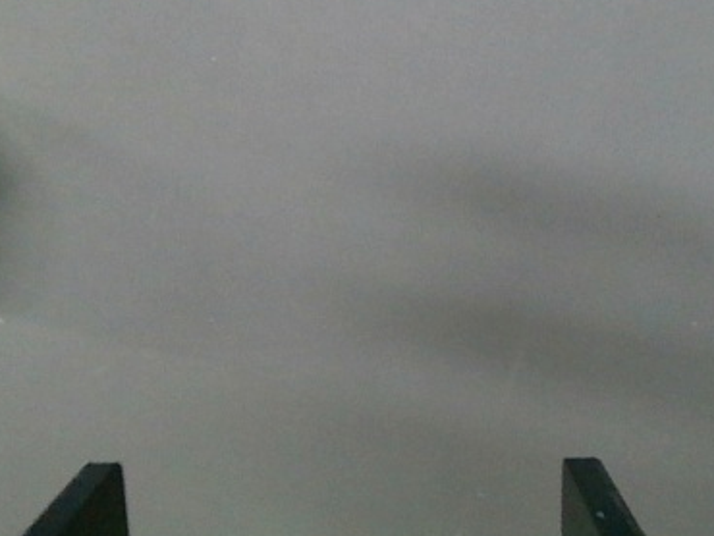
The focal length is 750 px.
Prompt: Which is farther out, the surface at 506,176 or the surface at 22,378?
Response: surface at 22,378

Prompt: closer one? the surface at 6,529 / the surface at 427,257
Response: surface at 427,257

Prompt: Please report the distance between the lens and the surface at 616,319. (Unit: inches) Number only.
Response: 20.4

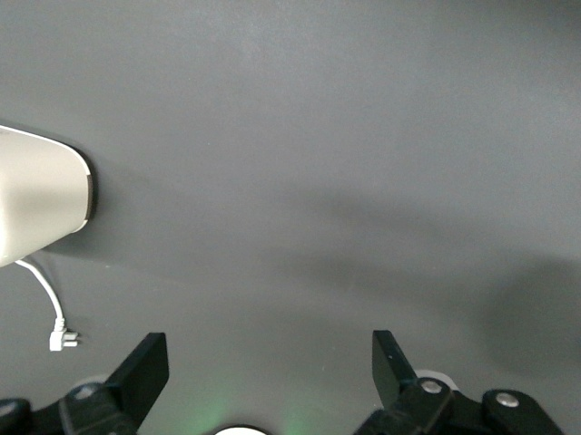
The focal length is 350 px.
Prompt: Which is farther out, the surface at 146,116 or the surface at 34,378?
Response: surface at 34,378

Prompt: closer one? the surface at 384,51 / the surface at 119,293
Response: surface at 384,51

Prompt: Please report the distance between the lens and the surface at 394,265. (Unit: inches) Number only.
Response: 20.7

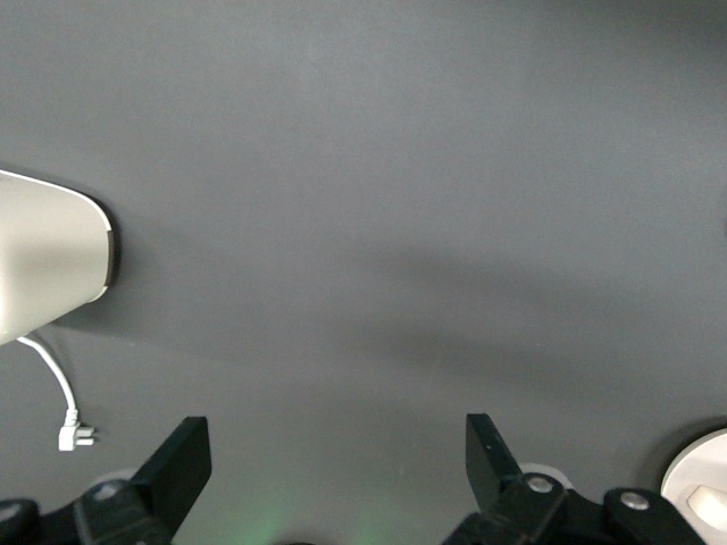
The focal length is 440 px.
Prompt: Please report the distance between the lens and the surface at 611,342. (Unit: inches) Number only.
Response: 20.4

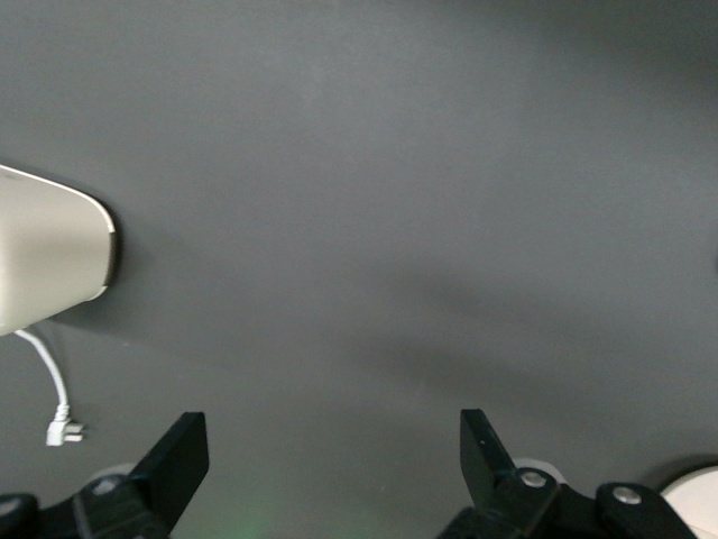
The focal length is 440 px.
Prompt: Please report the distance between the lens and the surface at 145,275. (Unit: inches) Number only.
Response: 21.2

